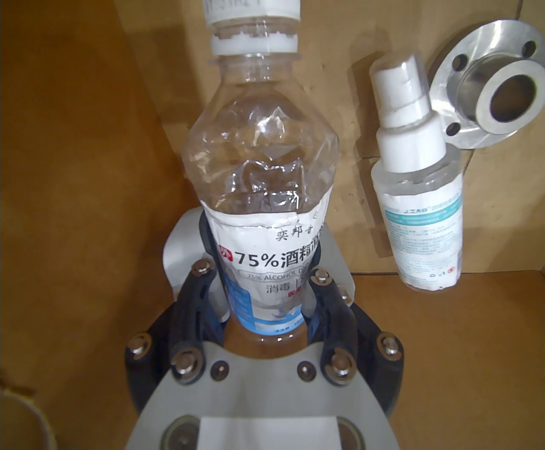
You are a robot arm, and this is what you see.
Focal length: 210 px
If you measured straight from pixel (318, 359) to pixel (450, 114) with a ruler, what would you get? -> 0.123 m
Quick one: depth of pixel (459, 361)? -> 0.124 m
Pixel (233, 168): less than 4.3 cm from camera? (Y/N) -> N
